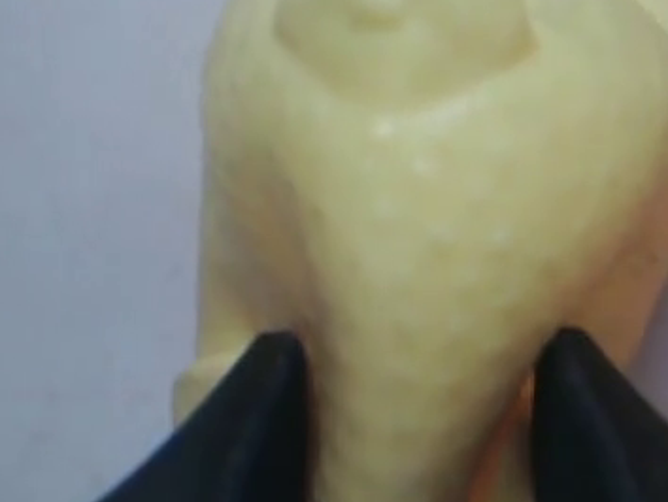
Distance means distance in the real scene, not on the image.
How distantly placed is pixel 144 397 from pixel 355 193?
0.104 m

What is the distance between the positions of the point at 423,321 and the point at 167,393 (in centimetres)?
10.1

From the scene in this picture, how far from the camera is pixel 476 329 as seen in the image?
0.319 feet

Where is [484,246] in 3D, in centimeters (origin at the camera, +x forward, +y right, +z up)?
(9.4, 1.5, 0.0)

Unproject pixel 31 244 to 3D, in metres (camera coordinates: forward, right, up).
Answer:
(0.191, -0.059, 0.002)

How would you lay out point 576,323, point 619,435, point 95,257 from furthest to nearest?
1. point 95,257
2. point 576,323
3. point 619,435

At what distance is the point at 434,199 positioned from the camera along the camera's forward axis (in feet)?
0.307

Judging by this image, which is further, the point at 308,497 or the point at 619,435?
the point at 308,497

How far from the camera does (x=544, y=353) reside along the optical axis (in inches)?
4.30

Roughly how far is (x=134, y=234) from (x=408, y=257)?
10.2 cm

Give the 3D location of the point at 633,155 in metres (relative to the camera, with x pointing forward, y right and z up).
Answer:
(0.098, 0.032, 0.010)

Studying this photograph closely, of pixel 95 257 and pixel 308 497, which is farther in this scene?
pixel 95 257

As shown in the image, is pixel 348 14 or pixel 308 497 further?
pixel 308 497

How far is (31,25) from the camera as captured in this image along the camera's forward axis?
0.188 metres

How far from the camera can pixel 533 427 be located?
4.67 inches

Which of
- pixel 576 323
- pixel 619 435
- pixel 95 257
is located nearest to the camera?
pixel 619 435

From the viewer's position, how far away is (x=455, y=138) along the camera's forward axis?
0.307ft

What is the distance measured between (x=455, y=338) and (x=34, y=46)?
12.6 cm

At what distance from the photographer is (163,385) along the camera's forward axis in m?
0.186

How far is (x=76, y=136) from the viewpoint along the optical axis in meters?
0.187

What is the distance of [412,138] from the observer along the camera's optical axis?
94mm
